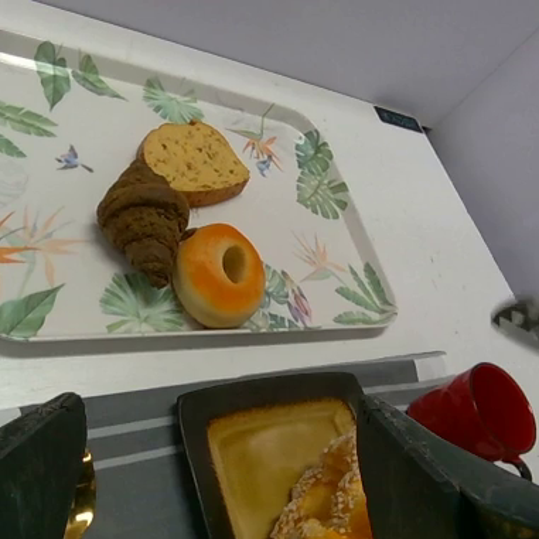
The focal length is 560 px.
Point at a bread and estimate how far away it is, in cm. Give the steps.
Position in the image: (190, 154)
Edge pixels: (160, 126), (232, 196)
Size in the image = sqrt((232 - 160)**2 + (196 - 126)**2) = 100 px
Real size ~ 9.2 cm
Distance = focal length * real size / size in the image = 560 * 9.2 / 100 = 51.5 cm
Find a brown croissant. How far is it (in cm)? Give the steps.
Position in the image: (143, 215)
Edge pixels: (111, 188), (176, 248)
Size in the image = sqrt((176 - 111)**2 + (248 - 188)**2) = 88 px
Real size ~ 6.7 cm
Distance = focal length * real size / size in the image = 560 * 6.7 / 88 = 42.6 cm
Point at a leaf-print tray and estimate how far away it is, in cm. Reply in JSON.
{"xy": [40, 120], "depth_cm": 47.5}
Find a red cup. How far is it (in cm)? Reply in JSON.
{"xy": [480, 420], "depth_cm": 48.1}
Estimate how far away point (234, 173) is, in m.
0.54
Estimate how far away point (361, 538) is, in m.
0.34
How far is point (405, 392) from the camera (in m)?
0.57
